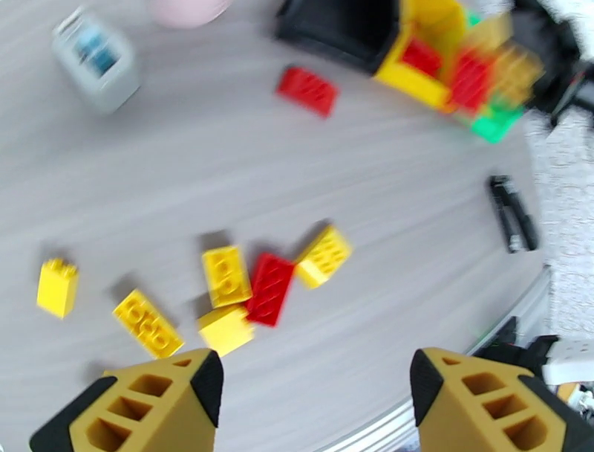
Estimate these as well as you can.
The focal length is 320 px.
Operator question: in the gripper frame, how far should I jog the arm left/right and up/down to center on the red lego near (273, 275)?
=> left 0.031 meters, down 0.088 meters
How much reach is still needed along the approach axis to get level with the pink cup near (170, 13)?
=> 0.243 meters
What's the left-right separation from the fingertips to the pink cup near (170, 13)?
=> left 0.136 meters
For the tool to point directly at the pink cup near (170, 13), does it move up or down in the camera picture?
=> up
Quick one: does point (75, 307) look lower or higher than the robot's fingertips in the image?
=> higher
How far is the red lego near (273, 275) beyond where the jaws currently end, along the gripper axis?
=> 0.166 meters
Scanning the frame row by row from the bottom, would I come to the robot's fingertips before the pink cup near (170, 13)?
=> yes
